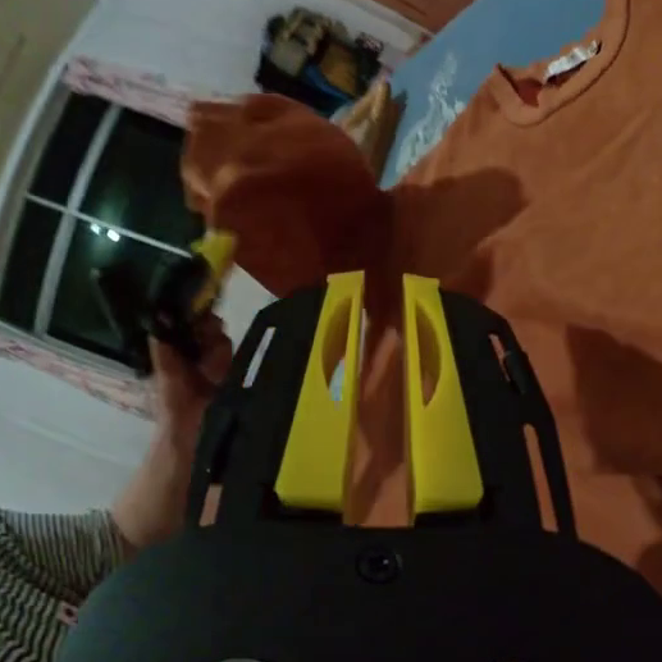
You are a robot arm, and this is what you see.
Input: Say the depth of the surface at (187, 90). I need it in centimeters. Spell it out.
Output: three hundred thirty-one centimetres
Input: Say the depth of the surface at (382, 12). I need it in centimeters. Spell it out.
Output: two hundred forty-four centimetres
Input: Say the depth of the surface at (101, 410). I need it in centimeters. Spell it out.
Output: three hundred seventy-three centimetres
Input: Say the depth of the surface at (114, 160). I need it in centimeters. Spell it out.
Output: three hundred seventy centimetres
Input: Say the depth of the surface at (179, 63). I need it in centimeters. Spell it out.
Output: three hundred nineteen centimetres
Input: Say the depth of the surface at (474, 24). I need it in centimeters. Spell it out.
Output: fifty-six centimetres
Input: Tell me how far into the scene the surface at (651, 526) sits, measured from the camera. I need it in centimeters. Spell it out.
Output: sixteen centimetres
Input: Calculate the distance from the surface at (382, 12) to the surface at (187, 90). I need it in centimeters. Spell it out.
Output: two hundred twenty-seven centimetres
